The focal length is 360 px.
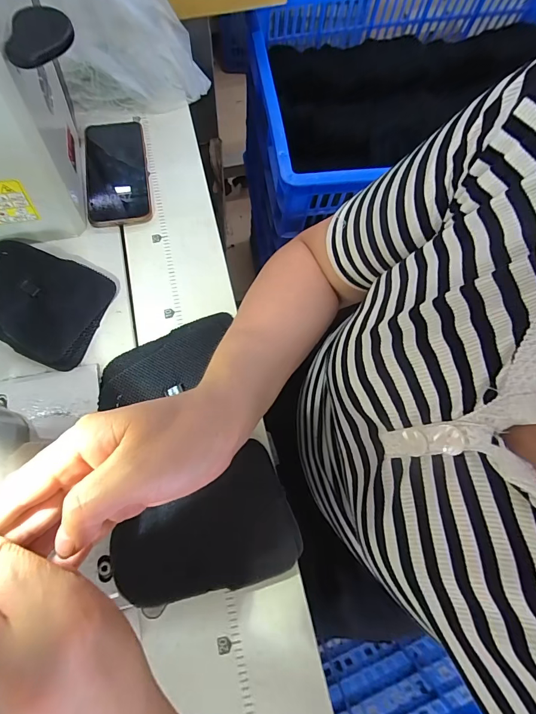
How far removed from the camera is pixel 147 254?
1.346 ft

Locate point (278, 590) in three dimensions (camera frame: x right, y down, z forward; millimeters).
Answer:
(5, 192, 340)

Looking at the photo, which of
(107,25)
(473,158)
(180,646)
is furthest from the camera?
(107,25)

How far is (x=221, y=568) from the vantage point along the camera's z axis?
13.04 inches

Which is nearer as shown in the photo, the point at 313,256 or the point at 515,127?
the point at 515,127

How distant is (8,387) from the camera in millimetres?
334

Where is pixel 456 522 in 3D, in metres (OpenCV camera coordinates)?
(0.093, 0.081, 0.211)

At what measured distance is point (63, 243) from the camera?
15.21 inches

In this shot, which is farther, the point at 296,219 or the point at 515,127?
the point at 296,219

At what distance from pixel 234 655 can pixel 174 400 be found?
0.252 meters

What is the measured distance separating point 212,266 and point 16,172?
213 mm

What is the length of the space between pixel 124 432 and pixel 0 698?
9.1 centimetres

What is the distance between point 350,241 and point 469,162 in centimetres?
10.4

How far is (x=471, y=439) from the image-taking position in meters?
0.206

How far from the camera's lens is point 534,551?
188 mm

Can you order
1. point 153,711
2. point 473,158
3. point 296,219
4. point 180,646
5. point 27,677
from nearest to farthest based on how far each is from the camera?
point 27,677
point 153,711
point 473,158
point 180,646
point 296,219

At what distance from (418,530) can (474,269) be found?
14.3cm

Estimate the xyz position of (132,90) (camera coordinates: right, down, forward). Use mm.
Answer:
(-180, -356, 421)

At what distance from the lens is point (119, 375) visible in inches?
13.98

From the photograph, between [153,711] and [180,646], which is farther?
[180,646]

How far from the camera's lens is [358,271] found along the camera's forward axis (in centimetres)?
29.3

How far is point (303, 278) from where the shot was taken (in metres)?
0.318

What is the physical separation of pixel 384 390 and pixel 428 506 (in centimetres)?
6.5
